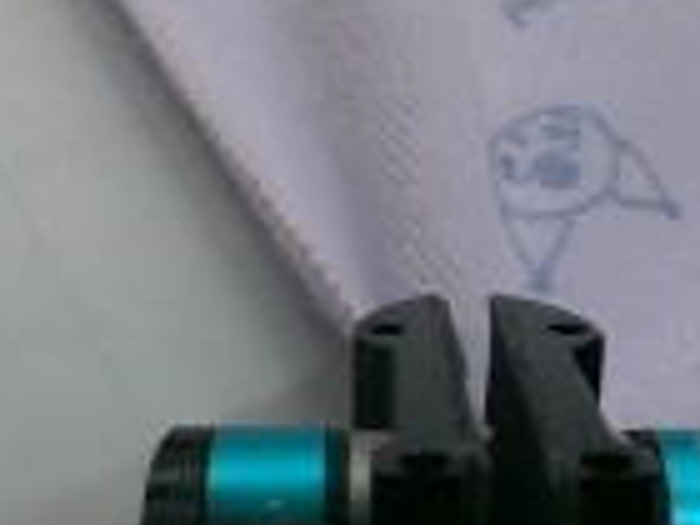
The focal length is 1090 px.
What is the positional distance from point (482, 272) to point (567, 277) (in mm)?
16

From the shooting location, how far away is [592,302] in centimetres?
12.8

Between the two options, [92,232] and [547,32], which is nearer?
[92,232]

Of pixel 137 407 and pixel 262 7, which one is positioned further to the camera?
pixel 262 7

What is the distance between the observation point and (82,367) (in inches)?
4.64

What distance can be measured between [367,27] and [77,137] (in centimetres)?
3.9

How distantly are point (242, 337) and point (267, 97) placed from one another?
0.030m

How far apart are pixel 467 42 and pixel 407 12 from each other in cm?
1.1

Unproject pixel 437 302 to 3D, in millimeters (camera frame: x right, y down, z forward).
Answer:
(8, 4, 104)

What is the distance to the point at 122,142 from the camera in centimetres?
13.7

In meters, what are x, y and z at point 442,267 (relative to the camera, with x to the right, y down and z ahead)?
(0.010, 0.001, 0.115)

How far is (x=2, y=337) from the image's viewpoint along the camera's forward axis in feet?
0.386

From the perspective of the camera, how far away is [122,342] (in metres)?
0.121

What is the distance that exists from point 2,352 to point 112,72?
0.042 metres

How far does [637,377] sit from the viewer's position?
0.121 metres

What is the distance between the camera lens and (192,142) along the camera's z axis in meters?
0.133

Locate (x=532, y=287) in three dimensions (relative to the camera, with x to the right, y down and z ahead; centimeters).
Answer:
(2.1, 0.3, 12.6)

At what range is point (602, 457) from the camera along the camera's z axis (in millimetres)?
78

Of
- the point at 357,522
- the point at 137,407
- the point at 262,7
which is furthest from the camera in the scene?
the point at 262,7

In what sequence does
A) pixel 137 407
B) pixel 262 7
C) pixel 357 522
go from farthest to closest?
pixel 262 7 > pixel 137 407 > pixel 357 522

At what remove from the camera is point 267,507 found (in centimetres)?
8.1

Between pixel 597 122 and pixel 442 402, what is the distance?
78mm

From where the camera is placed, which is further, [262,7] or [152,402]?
[262,7]
